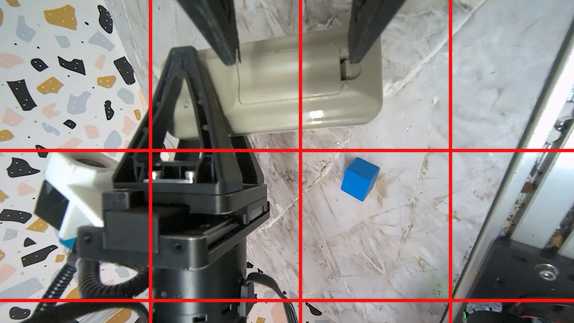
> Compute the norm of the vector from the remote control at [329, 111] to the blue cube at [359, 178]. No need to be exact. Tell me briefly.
Looks like 14cm.
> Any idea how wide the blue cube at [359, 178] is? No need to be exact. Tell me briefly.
Roughly 3cm.
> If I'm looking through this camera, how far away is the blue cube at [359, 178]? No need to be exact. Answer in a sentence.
The depth is 24cm.
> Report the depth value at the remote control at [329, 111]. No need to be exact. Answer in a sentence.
The depth is 12cm.
